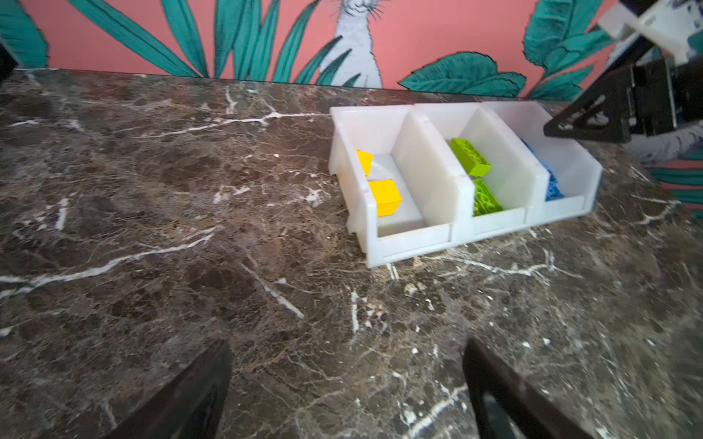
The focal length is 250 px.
### How far should you strafe to line up with the green brick @ (472, 160), in cm? Count right as positive.
+18.7

### You're trying to reach the yellow lego @ (384, 189). Move left or right?
right

### how far do the fingers have to go forward to get to the yellow lego @ (384, 189)
Answer in cm.
22.8

### How much more forward travel do the fingers need to be level with the green brick @ (472, 160), in cm?
28.2

